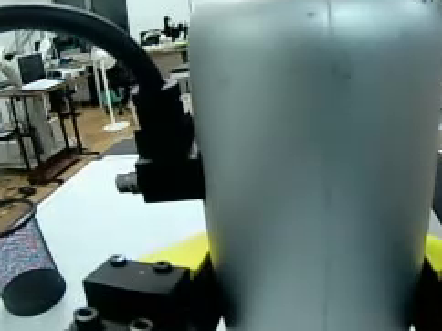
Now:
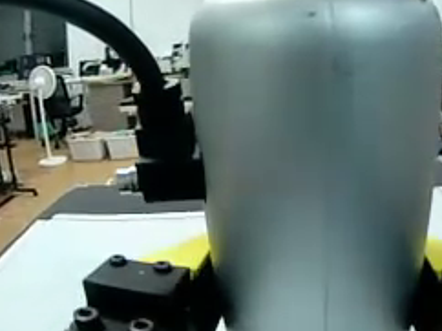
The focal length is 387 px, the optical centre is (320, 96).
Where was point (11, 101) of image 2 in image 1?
[75, 74]
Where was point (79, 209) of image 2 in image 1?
[122, 153]
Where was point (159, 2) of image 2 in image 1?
out of view
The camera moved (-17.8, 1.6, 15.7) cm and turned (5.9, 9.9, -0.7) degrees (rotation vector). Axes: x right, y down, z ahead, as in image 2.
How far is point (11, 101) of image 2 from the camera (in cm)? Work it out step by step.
In image 1: (75, 74)
Lens distortion: too large to triangulate
Estimated depth ≈ 214.7 cm
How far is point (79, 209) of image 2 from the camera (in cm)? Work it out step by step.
In image 1: (122, 153)
Lens distortion: too large to triangulate
Estimated depth ≈ 47.8 cm
